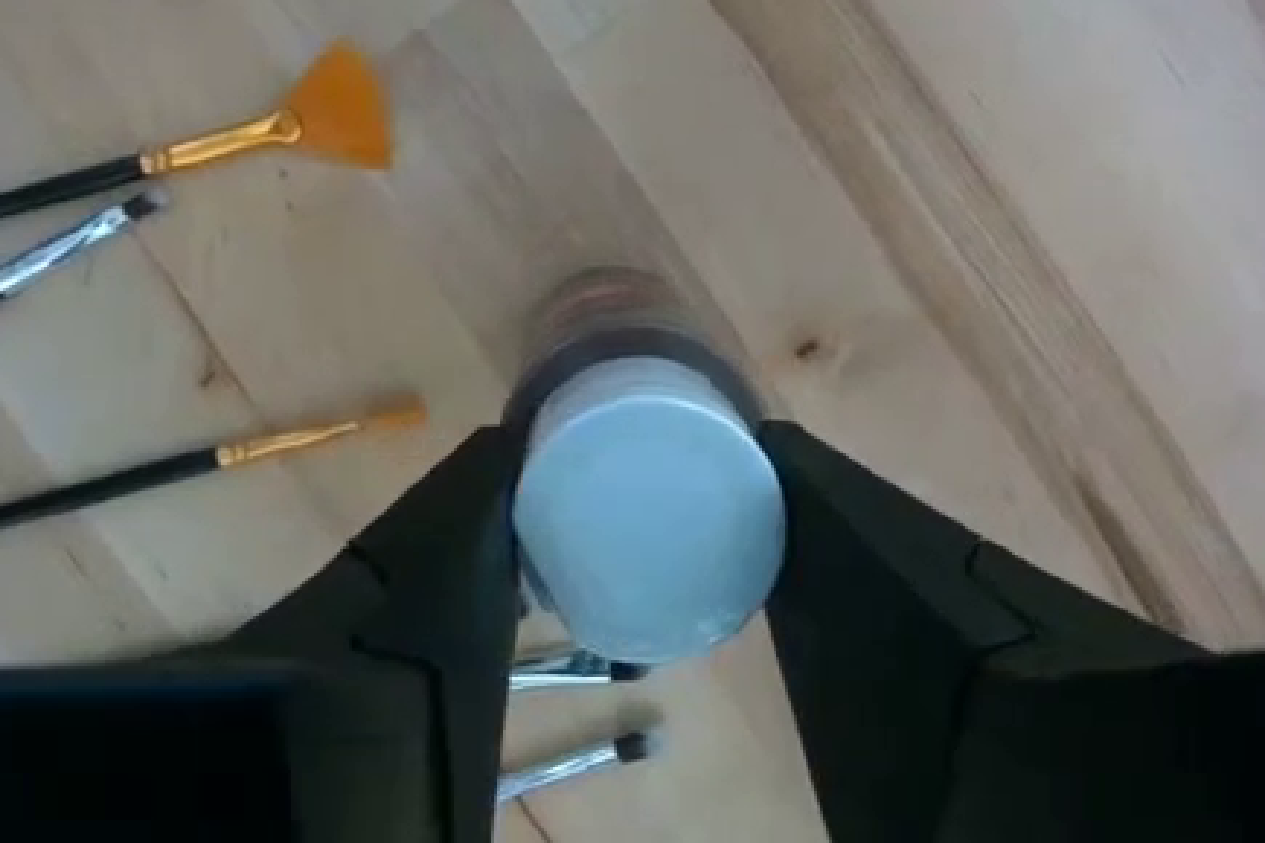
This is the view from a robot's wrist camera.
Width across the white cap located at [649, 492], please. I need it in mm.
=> 24 millimeters
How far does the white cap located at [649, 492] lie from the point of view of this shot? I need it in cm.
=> 9 centimeters
